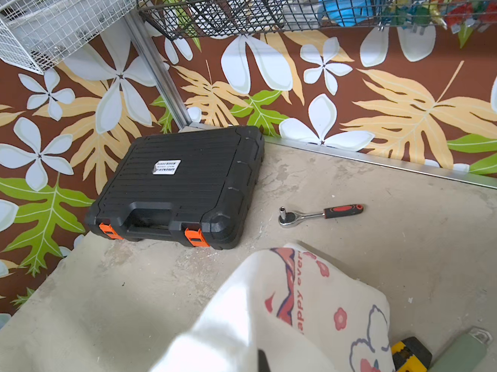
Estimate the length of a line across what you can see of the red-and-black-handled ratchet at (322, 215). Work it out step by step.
Real size ≈ 14.0 cm
Opposite edges: (278, 217), (358, 214)
Size in the image = √((358 - 278)² + (217 - 214)²) = 80 px
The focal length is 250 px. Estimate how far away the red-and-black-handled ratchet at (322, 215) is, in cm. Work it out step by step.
Distance from the camera = focal length × real size / size in the image = 250 × 14.0 / 80 = 43.8 cm
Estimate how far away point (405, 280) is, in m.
0.377
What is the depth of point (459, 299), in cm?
34.5
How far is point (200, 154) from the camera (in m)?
0.564
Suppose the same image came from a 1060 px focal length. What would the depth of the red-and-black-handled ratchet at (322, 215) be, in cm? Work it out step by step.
Distance from the camera = focal length × real size / size in the image = 1060 × 14.0 / 80 = 185.5 cm
